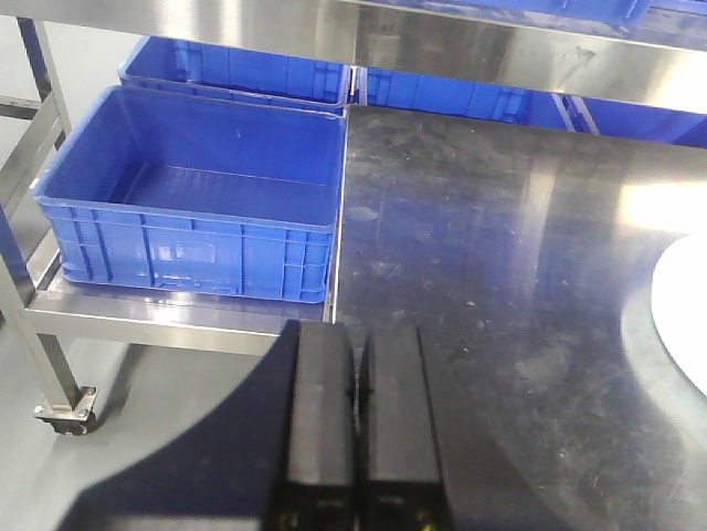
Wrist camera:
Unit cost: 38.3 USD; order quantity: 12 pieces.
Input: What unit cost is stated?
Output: The stated unit cost is 38.3 USD.
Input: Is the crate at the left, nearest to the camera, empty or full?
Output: The crate is empty.
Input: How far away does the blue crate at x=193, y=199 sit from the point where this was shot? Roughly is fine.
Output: 40 inches.
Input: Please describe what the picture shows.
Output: The picture shows a dark gripper above a shiny metal surface, with a white round object at the right and blue plastic crates on a metal frame at the left and behind.
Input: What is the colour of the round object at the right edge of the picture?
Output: It is white.
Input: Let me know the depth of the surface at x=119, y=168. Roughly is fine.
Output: 40 inches.
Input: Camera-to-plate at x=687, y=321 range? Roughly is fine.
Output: 15 inches.
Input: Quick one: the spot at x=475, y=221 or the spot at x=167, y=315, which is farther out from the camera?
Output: The spot at x=167, y=315.
